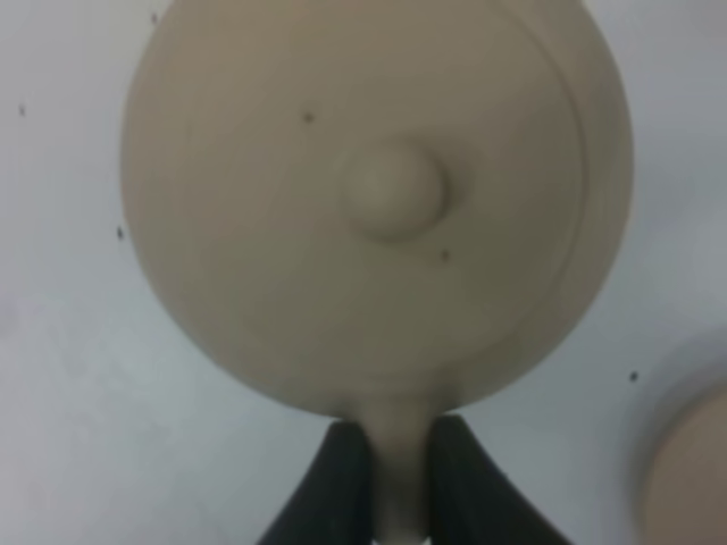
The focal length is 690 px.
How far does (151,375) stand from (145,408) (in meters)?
0.013

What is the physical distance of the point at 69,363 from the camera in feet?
0.890

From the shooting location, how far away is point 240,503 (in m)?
0.275

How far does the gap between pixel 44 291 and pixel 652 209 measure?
246 mm

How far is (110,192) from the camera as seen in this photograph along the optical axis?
0.897 ft

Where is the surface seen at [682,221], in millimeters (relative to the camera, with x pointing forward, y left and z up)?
(290, -131, 21)

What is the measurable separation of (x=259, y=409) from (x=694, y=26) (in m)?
0.239

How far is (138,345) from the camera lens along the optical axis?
0.273m

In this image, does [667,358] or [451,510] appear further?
[667,358]

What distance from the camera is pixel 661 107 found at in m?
0.290

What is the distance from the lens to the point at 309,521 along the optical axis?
0.085 meters

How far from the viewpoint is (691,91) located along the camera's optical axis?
0.955ft

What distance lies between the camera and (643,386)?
287 mm

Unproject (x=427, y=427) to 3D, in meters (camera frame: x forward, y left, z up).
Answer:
(0.110, -0.010, -0.024)

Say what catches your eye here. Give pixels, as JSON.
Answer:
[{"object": "lid knob", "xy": [394, 189]}]

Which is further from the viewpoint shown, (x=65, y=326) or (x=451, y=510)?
(x=65, y=326)

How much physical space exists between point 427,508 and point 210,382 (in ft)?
0.594
